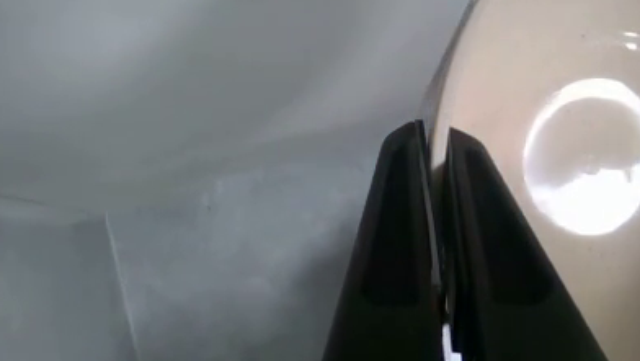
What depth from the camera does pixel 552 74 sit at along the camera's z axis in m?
0.157

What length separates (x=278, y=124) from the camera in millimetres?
490

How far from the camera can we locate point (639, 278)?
0.529ft

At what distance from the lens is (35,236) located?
60.3 centimetres

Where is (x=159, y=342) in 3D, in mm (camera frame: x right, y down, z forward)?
(-215, 220, 764)

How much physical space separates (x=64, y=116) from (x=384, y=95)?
283 millimetres

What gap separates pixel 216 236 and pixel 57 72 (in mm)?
536

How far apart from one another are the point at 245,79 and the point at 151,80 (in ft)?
0.203

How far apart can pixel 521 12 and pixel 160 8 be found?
0.153 metres

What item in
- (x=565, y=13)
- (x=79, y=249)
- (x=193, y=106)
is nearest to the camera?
(x=565, y=13)

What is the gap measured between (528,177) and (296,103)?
0.296 meters

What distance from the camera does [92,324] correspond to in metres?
0.674

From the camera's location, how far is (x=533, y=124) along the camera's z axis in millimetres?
163

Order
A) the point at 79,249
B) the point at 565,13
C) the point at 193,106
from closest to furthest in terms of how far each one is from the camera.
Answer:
the point at 565,13 < the point at 193,106 < the point at 79,249

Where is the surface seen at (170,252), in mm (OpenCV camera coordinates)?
(-204, 100, 779)

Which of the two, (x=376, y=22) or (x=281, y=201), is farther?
(x=281, y=201)

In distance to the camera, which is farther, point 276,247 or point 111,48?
point 276,247

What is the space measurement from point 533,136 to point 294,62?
0.207 metres

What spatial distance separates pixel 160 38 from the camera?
0.253 metres

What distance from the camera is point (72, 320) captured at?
633mm

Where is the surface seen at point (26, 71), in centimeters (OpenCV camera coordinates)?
(-12.9, -4.9, 25.4)

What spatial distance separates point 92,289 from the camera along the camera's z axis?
695 millimetres

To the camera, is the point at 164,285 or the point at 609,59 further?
the point at 164,285
